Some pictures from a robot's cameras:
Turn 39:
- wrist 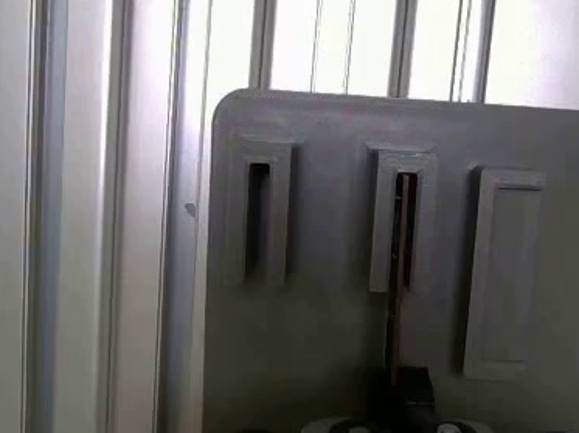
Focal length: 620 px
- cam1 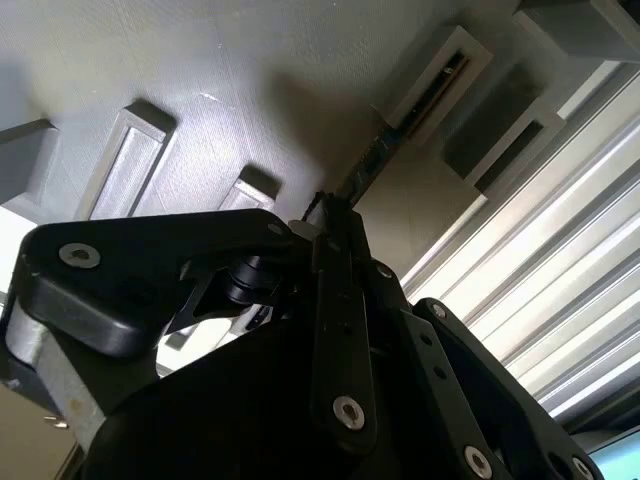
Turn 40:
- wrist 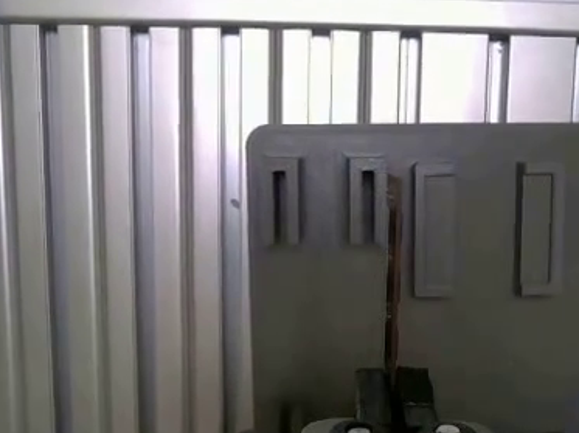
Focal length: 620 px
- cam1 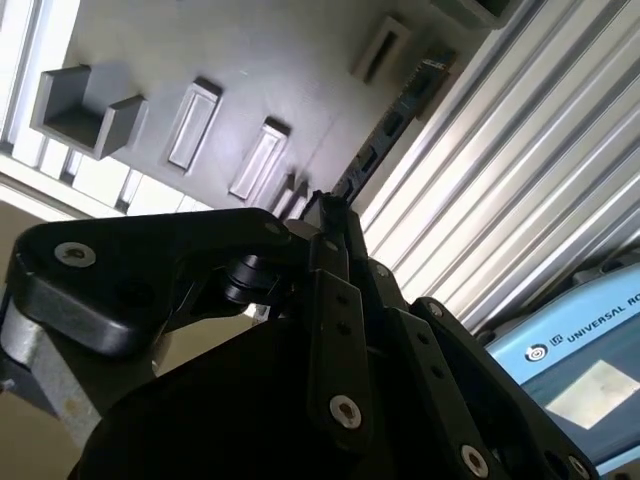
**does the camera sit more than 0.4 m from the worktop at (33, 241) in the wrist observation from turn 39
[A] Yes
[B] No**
B

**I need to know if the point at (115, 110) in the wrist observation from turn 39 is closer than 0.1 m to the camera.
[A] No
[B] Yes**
A

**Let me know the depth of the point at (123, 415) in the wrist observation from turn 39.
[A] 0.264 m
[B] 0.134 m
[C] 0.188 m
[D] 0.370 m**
C

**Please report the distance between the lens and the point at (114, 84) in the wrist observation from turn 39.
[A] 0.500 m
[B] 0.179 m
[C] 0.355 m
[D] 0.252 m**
B

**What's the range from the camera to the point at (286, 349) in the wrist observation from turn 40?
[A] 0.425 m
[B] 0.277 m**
B

